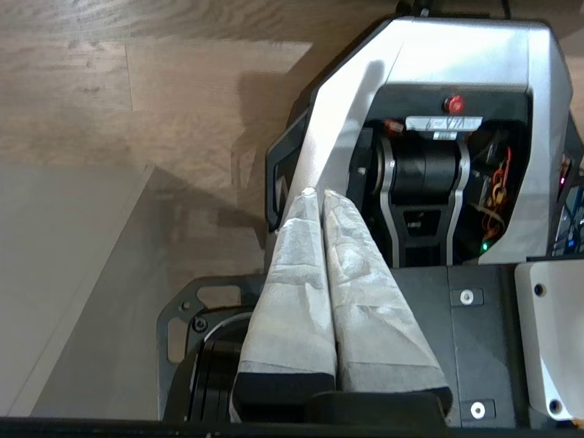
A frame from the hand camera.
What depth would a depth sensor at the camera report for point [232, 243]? Close to 97.9 centimeters.
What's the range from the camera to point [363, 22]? Approximately 79.2 centimeters.
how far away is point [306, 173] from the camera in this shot It's 67.0 centimeters away.
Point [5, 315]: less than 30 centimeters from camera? No.
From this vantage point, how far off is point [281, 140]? Around 65.8 centimeters.
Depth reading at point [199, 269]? 100.2 centimeters or so.
